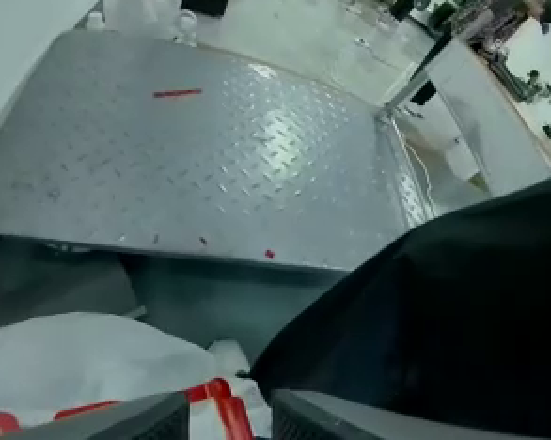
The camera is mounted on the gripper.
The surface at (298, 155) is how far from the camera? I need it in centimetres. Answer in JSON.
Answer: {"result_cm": 70.9}
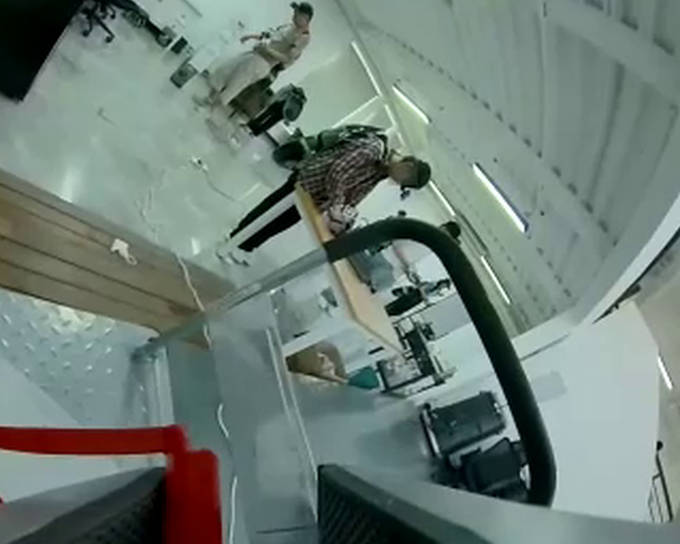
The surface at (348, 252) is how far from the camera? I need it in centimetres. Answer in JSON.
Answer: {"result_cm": 55.1}
